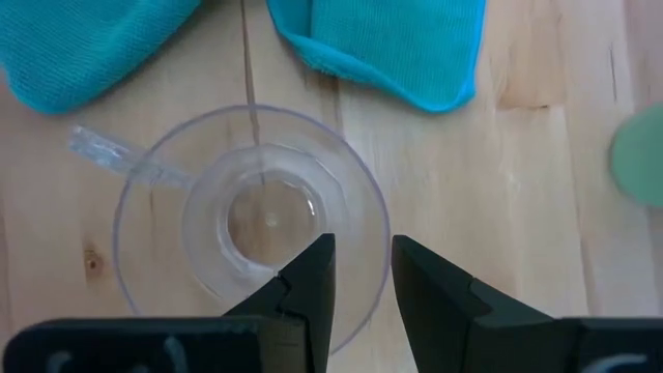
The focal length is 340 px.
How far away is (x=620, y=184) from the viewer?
0.20 m

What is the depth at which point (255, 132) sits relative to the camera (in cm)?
18.8

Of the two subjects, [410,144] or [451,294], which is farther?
[410,144]

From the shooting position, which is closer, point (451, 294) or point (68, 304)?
point (451, 294)

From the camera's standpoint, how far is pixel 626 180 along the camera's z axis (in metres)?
0.19

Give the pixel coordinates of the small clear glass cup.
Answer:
[254,224]

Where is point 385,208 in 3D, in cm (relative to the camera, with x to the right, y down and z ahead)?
(2.9, 1.0, 19.1)

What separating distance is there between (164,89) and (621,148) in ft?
0.84

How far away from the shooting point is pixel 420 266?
80 mm

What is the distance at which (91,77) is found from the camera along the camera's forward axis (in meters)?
0.16

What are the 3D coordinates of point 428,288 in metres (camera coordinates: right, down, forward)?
(0.021, 0.022, 0.075)

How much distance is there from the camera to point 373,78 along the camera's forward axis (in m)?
0.17

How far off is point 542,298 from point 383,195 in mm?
116

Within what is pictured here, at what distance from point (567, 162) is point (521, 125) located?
0.04 meters

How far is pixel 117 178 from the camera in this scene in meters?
0.18

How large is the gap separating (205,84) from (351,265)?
5.09 inches

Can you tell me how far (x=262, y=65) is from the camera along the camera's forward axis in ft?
0.59
